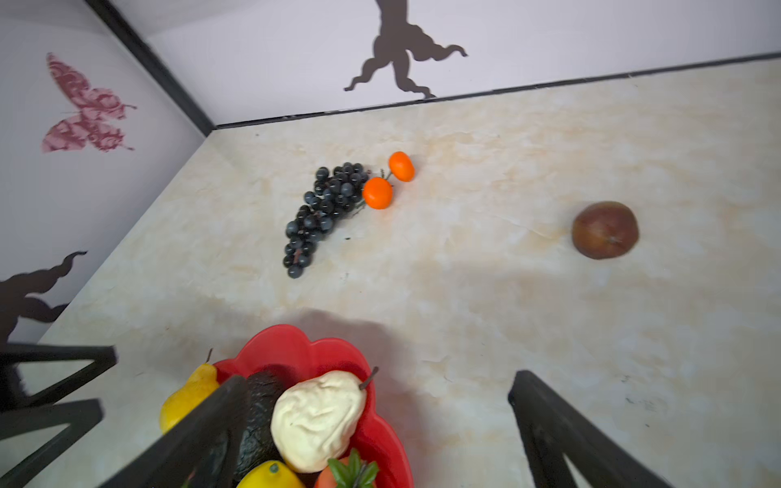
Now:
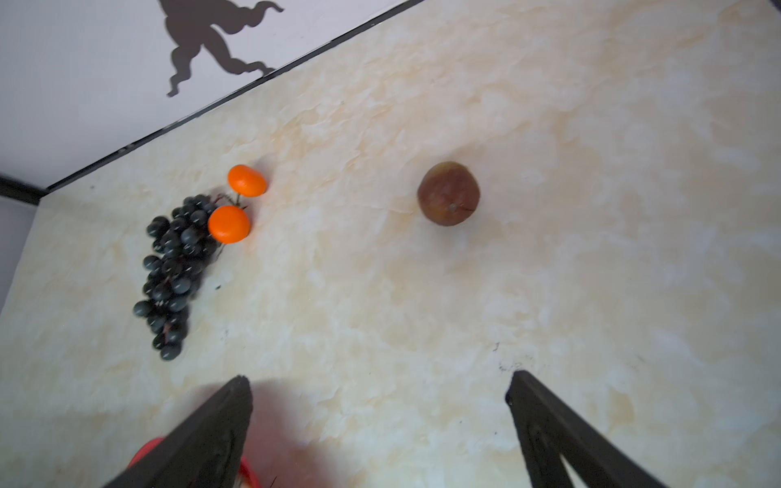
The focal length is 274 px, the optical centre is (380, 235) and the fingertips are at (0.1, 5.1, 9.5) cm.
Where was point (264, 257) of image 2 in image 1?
[396, 229]
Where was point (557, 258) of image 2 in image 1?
[710, 325]
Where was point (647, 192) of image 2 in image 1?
out of view
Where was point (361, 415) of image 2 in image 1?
[465, 387]
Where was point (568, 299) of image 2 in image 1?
[716, 364]
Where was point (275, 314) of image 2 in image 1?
[396, 276]
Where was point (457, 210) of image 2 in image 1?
[614, 244]
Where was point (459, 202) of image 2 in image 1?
[619, 238]
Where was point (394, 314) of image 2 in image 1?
[518, 315]
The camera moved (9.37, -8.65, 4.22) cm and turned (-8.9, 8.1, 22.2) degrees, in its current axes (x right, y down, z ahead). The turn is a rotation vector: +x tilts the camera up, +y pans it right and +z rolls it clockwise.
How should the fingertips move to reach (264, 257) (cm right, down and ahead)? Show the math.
In image 1: (396, 229)
Lens distortion: small
With the camera's turn undone = (396, 229) rotated by (8.9, -8.1, -22.2) degrees = (346, 189)
Shift in x = 346 − 264 = 82 px
Pixels from centre = 346 − 380 = -34 px
Depth = (focal length × move right − pixels from centre × move ahead) ÷ shift = (274 × 9.37 − (-34) × 4.22) ÷ 82 = (2567.38 − (-143.48)) ÷ 82 = 2710.86 ÷ 82 = 33.1 cm
Right of the camera ≈ -14.0 cm
Down from the camera ≈ 2.5 cm
Offset = (right, down, depth) − fingertips = (-14.0, 2.5, 33.1) − (0.1, 5.1, 9.5) = (-14.1, -2.6, 23.6) cm
Between the fingers? no
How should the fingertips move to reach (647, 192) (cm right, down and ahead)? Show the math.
In image 1: out of view, so can't triangulate
Depth ≈ 21.0 cm
Right of the camera ≈ 20.6 cm
Down from the camera ≈ -3.0 cm
Offset = (right, down, depth) − fingertips = (20.6, -3.0, 21.0) − (0.1, 5.1, 9.5) = (20.5, -8.1, 11.5) cm
Between the fingers? no
